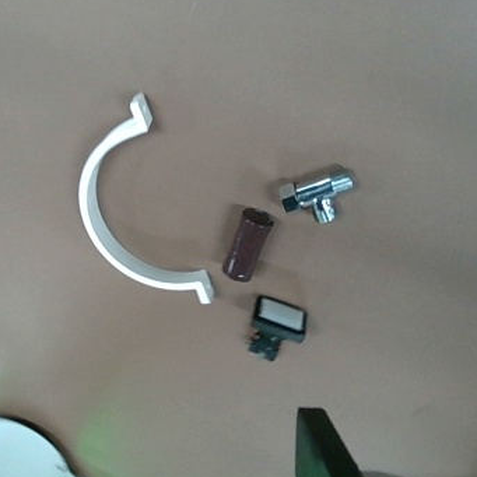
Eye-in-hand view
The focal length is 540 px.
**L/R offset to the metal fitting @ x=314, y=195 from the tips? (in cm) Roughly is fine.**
Right: 13 cm

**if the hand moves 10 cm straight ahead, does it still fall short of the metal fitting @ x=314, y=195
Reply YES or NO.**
YES

